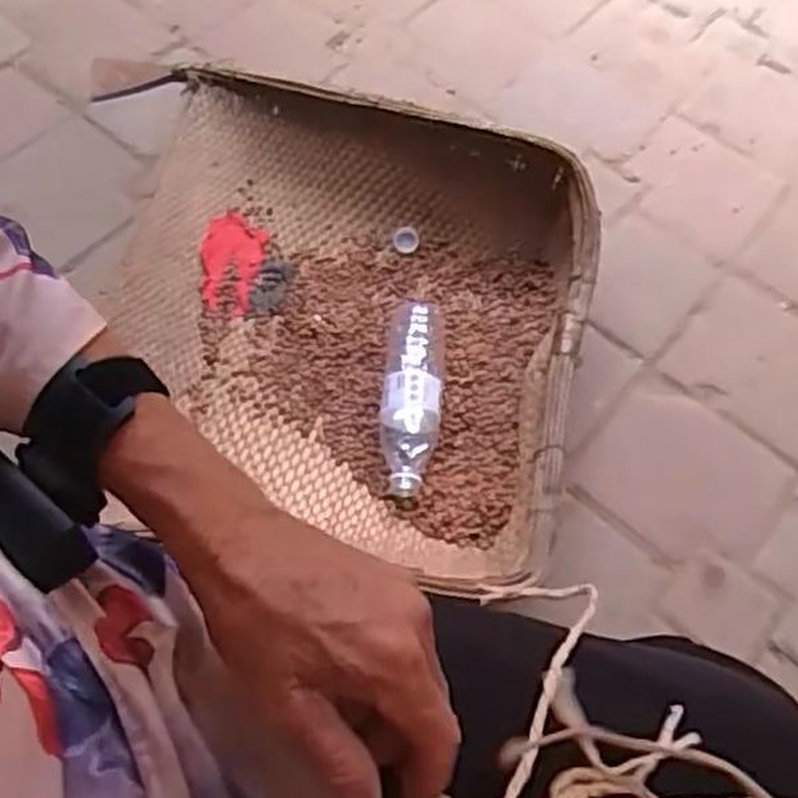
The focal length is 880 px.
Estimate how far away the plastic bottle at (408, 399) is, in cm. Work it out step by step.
Opposite edges: (418, 301), (404, 498)
Physical span ≈ 21.8 cm
Span in pixels = √((418 − 404)² + (498 − 301)²) = 197 px
Depth = focal length × physical span ÷ span in pixels = 880 × 21.8 ÷ 197 = 97.4 cm
